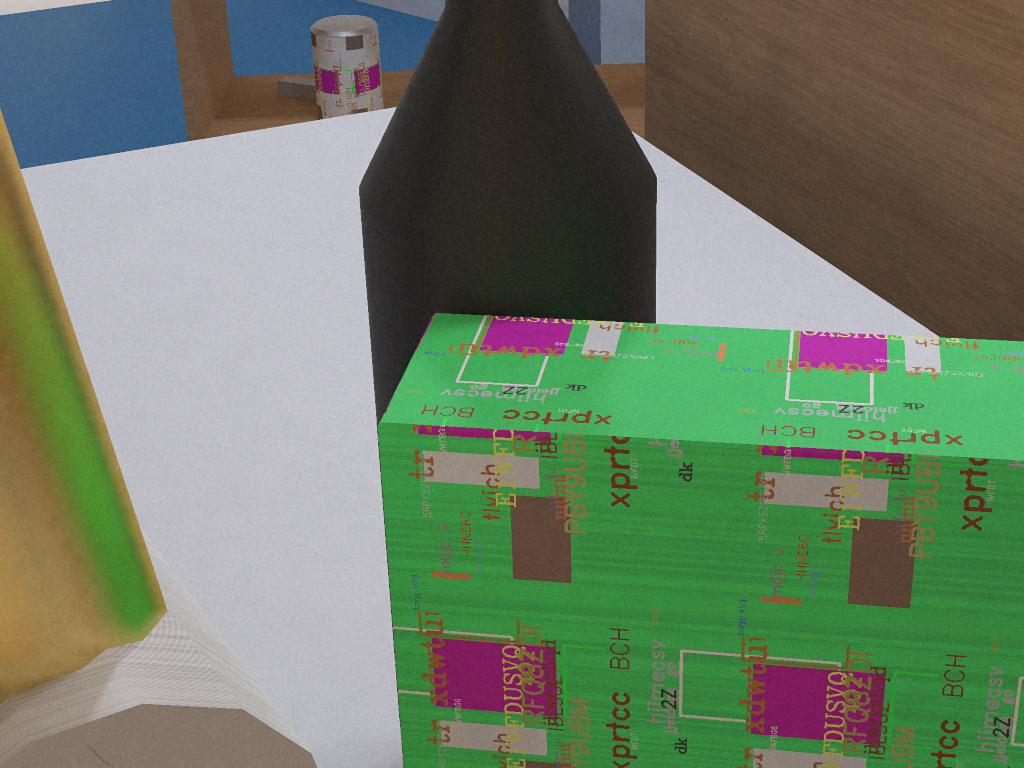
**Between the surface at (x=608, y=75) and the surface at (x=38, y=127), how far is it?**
Going straight from the surface at (x=38, y=127) to the surface at (x=608, y=75) covers 196.4 centimetres.

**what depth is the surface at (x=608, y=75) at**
The surface at (x=608, y=75) has a depth from the camera of 208.0 centimetres.

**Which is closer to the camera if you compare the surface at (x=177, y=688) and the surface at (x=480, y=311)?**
Measured from the camera, the closer of the surface at (x=177, y=688) and the surface at (x=480, y=311) is the surface at (x=177, y=688).

